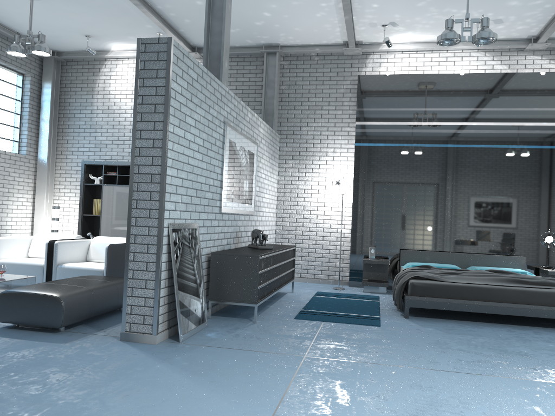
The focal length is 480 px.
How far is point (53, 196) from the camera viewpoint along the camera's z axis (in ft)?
30.1

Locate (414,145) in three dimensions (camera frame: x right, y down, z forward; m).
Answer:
(2.21, -1.00, 7.72)

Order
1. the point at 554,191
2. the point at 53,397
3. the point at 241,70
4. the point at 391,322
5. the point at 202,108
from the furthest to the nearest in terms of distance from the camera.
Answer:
the point at 241,70 > the point at 554,191 > the point at 391,322 > the point at 202,108 > the point at 53,397

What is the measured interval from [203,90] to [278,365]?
268 centimetres

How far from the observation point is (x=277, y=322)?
493 centimetres

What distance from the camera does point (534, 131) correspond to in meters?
7.38

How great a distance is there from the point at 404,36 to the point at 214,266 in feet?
16.2

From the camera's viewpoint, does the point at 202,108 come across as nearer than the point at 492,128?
Yes

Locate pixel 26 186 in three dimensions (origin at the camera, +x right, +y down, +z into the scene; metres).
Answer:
(-4.60, -0.40, 8.80)

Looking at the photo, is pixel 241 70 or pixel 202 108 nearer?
pixel 202 108

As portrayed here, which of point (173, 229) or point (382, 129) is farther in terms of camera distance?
point (382, 129)

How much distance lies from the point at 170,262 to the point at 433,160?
508 centimetres

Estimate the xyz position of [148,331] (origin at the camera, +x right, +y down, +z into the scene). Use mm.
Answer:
(-1041, 1001, 3885)

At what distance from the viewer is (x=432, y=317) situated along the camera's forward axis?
5.58 metres

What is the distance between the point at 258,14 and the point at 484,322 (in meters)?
5.09

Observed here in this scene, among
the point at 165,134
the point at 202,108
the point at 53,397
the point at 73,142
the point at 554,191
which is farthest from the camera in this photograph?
the point at 73,142

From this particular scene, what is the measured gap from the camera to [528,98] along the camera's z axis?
7408 millimetres

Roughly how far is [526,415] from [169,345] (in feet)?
8.35

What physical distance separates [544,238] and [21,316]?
7.02 meters

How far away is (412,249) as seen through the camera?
25.2 feet

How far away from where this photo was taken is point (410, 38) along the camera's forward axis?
24.8 ft

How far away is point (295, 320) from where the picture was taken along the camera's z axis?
5.02m

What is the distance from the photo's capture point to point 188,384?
2.98 metres
